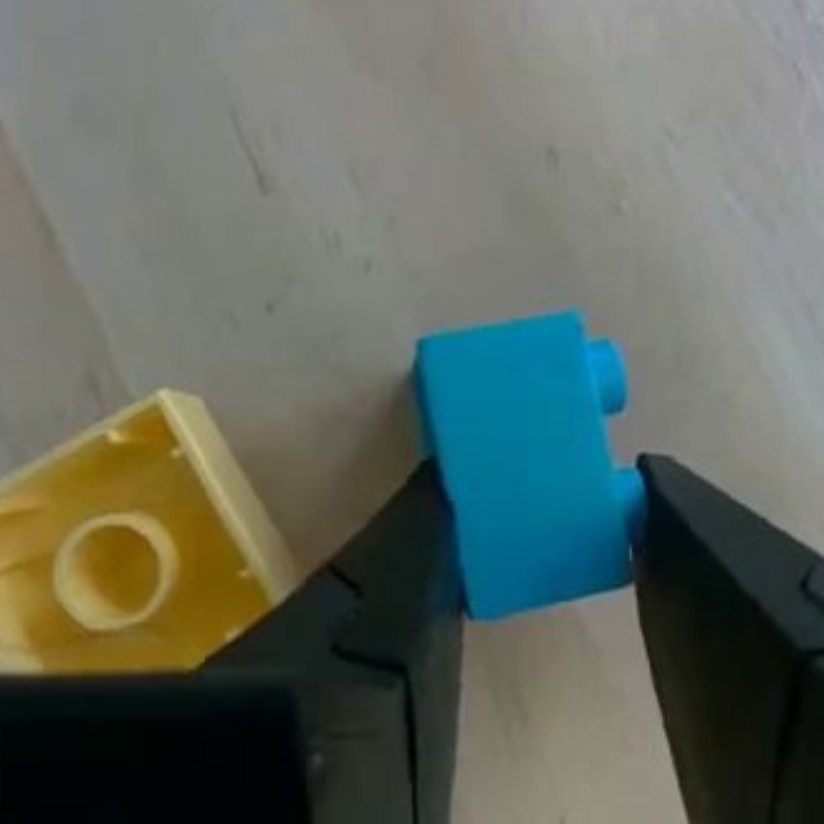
how far is it the yellow block @ column 112, row 575 to the blue block @ column 527, row 484
A. 0.051 meters
B. 0.098 meters
C. 0.190 meters
A.
Tell me how wide the blue block @ column 527, row 484 is.
0.019 meters
What's your best estimate of how long the blue block @ column 527, row 484 is?
A. 0.032 meters
B. 0.069 meters
C. 0.015 meters
A.
